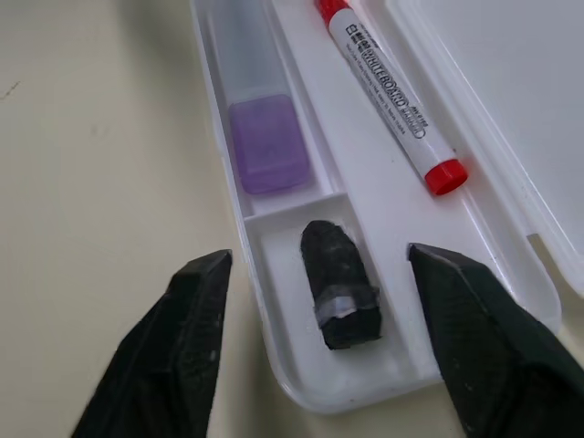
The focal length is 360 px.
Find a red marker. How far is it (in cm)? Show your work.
Position in the image: (389, 96)
Endpoints: (372, 103), (404, 82)
Size in the image = √((404 − 372)² + (103 − 82)²) = 38 px
Physical size ≈ 1.5 cm
Depth = focal length × physical size / size in the image = 360 × 1.5 / 38 = 14.2 cm
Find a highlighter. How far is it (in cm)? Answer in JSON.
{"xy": [260, 127], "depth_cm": 13.8}
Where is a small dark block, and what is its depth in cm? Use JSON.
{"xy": [339, 285], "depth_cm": 10.7}
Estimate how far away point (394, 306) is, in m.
0.120
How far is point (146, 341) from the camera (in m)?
0.064
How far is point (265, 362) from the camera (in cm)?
11.6
